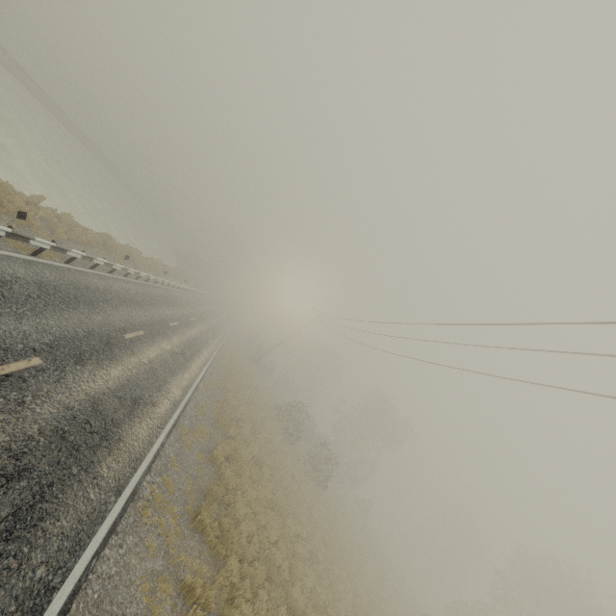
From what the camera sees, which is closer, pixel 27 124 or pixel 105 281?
pixel 105 281

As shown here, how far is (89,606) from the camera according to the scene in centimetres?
490

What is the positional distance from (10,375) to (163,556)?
509 cm

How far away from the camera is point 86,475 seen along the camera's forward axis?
627 centimetres

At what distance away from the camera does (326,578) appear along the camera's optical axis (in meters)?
14.5

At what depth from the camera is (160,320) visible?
18.3 m

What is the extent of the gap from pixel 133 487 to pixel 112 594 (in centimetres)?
221

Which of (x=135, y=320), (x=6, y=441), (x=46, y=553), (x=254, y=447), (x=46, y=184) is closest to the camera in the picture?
(x=46, y=553)

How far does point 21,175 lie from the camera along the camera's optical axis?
16891 mm

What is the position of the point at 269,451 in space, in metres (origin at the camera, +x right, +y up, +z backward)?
(-2.61, -9.62, -20.59)

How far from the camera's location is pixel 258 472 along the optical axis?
15570 mm

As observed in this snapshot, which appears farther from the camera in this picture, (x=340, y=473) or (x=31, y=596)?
(x=340, y=473)

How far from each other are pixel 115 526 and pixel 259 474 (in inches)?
417

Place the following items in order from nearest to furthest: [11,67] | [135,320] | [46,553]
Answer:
[46,553]
[135,320]
[11,67]

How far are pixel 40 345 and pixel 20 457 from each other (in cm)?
330

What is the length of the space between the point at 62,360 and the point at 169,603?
19.9 ft

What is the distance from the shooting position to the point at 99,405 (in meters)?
8.07

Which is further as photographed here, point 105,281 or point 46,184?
point 46,184

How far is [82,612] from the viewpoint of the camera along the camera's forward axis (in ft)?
15.7

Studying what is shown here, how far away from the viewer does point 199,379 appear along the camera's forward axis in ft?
58.5
